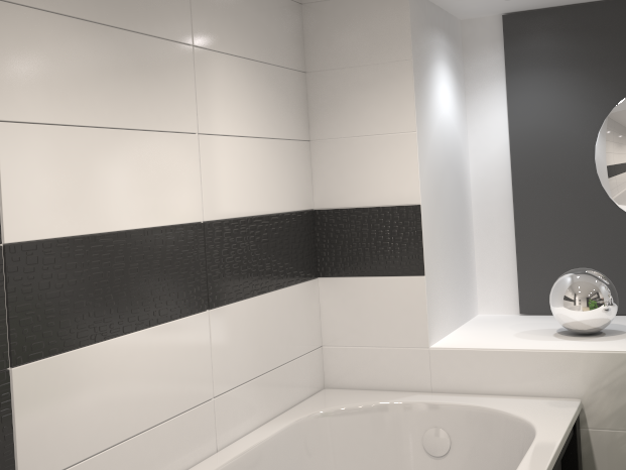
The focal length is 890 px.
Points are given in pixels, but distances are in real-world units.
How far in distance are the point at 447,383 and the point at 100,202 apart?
1.70m

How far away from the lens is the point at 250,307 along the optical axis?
311cm

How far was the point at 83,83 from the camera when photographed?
2.29m

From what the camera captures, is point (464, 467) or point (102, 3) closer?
point (102, 3)

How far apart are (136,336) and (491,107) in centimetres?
233

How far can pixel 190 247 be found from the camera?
2.75 m

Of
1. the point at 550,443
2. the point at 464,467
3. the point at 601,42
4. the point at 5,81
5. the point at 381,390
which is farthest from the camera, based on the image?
the point at 601,42

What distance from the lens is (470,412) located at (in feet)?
10.8

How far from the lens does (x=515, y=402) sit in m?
3.27

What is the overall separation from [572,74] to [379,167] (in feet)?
3.65

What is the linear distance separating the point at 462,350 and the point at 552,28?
1.57m

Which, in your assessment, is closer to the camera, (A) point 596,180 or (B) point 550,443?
(B) point 550,443

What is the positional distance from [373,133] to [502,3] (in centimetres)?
91

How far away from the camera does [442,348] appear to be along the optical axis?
348 centimetres

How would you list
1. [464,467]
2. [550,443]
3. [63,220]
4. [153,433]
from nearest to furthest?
[63,220] → [153,433] → [550,443] → [464,467]

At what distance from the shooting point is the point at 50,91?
7.12ft

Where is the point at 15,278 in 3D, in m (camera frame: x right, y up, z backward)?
(-0.68, -0.10, -2.04)

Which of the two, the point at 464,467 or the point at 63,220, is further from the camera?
the point at 464,467

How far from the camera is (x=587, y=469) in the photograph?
3.30 meters

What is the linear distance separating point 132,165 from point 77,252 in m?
0.34

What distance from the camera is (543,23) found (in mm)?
4031

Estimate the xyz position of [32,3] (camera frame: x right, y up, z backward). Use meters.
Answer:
(-0.68, 0.56, -2.12)

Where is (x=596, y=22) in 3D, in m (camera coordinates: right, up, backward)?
(1.25, 0.94, -3.94)
